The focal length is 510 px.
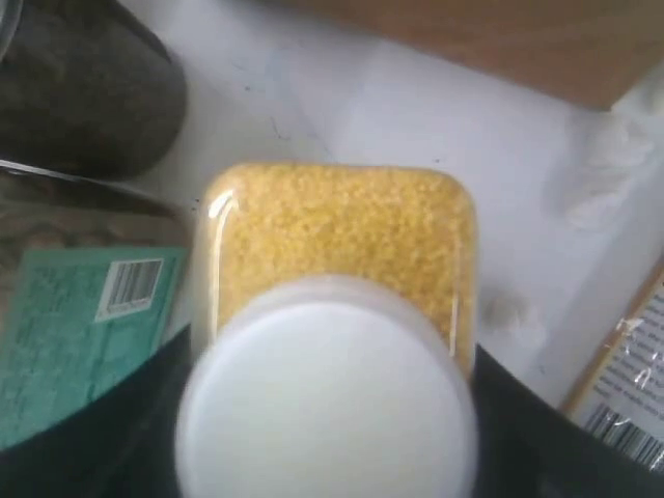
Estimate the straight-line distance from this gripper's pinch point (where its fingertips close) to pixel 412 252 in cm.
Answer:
4.7

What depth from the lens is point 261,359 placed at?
0.212 feet

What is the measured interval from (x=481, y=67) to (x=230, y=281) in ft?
0.529

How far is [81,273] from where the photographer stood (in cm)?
15.0

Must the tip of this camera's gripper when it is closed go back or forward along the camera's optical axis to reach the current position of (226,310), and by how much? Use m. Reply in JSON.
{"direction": "back", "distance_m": 0.036}

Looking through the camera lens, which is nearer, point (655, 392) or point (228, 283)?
point (228, 283)

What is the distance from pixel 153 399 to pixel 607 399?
0.571ft

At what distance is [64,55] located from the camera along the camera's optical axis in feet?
0.491

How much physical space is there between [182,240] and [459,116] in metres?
0.129

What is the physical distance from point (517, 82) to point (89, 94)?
0.522 feet

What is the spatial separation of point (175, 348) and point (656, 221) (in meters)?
0.196

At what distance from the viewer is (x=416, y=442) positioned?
0.206 ft

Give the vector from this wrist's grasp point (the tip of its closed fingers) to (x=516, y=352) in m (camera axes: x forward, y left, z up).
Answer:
(0.089, -0.076, -0.019)

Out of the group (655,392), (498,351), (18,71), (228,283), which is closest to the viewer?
(228,283)

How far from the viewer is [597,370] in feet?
0.634

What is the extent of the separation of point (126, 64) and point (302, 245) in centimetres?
13.2

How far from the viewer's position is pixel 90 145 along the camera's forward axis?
186 mm

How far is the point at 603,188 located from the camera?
0.200 meters

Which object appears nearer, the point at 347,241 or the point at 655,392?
the point at 347,241

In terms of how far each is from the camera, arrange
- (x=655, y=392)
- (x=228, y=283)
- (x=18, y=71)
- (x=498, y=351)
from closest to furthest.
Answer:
(x=228, y=283)
(x=18, y=71)
(x=655, y=392)
(x=498, y=351)

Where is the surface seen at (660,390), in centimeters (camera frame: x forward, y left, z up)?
(18.2, -11.7, -5.8)

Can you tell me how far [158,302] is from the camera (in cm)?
21.1

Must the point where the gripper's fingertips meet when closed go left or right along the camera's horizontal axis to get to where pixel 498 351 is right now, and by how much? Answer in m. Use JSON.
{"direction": "right", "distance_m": 0.069}

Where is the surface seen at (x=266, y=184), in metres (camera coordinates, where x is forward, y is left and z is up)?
(0.087, 0.011, 0.007)

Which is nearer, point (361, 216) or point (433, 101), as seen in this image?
point (361, 216)

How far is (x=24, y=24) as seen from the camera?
0.131 m

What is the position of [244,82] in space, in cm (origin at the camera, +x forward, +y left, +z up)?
(22.4, 3.8, 6.3)
